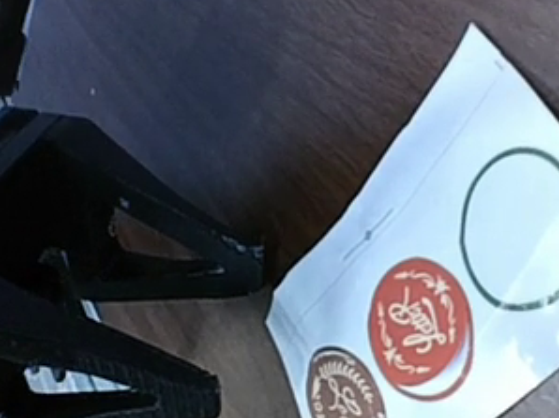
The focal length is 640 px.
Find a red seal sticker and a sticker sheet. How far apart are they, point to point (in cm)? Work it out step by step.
Red seal sticker: pixel (421, 319), depth ≈ 14.6 cm
Sticker sheet: pixel (486, 250), depth ≈ 13.3 cm
Gap in the image plane ≈ 2.1 cm
Depth gap = 14.6 - 13.3 = 1.3 cm
Straight-line distance = √(gap in the image plane² + depth gap²) = √(2.1² + 1.3²) = 2.5 cm
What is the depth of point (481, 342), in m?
0.133
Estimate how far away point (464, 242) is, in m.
0.137
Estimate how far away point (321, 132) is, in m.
0.176
